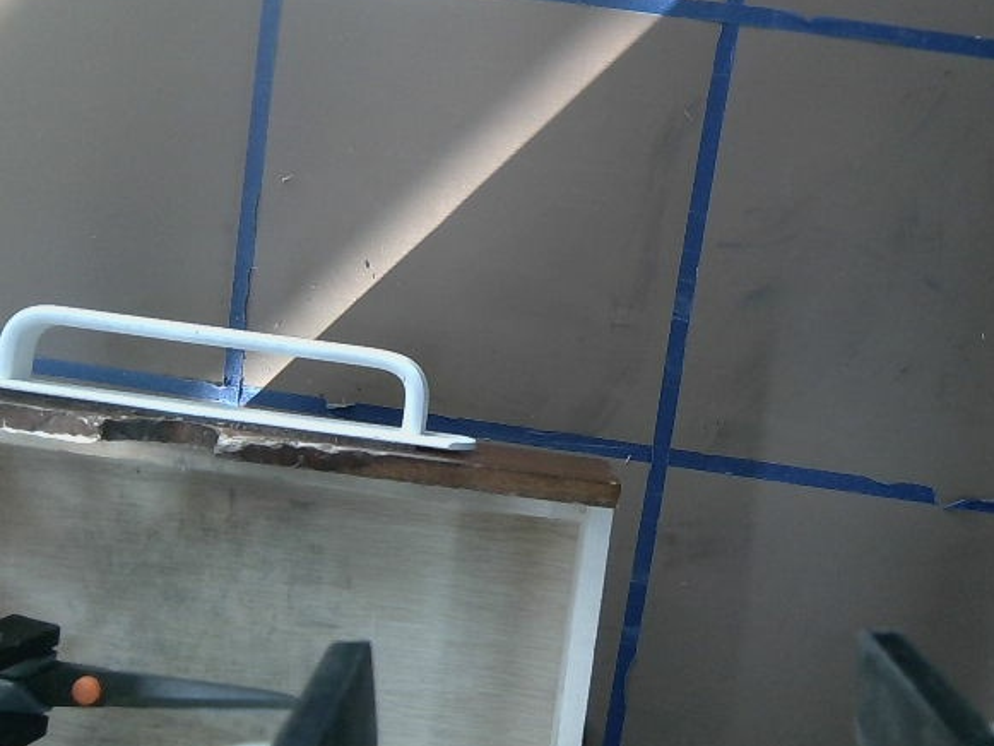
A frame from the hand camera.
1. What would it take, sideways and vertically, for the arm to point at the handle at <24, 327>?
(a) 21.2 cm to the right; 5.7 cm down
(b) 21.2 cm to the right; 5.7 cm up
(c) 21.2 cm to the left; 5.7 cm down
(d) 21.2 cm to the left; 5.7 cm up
d
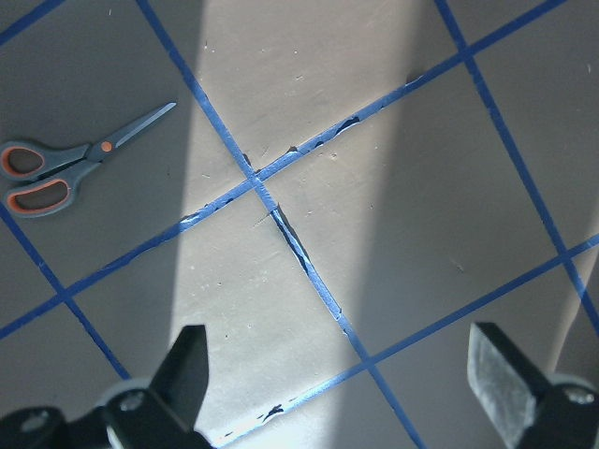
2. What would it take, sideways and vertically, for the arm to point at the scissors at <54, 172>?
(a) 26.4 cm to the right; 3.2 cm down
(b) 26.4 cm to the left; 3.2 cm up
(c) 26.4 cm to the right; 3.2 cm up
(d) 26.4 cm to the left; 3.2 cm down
b
